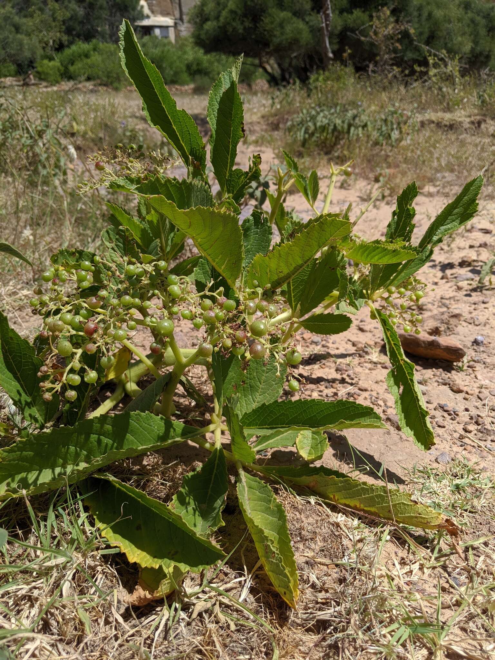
Which is further into the scene, the reddish brown rock at (432, 347) or the large green leaf at (361, 496)?
Answer:
reddish brown rock
how long the berry cluster at (150, 305) is, in mm? No need to be exact. Leave out the unit.
Answer:
195
Quick one: depth of the berry cluster at (150, 305), in mm? No need to be exact. Leave out the unit.
Answer:
501
